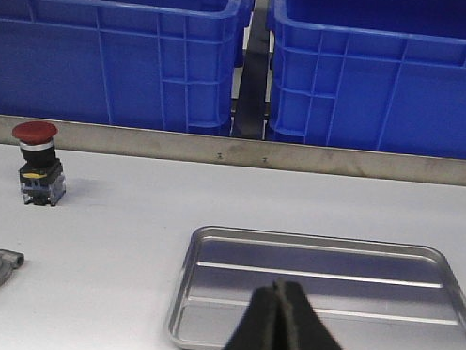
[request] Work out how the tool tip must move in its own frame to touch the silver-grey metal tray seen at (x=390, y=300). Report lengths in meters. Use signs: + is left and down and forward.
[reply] (-0.096, 0.149, 0.235)
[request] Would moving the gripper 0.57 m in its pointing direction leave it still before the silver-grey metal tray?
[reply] no
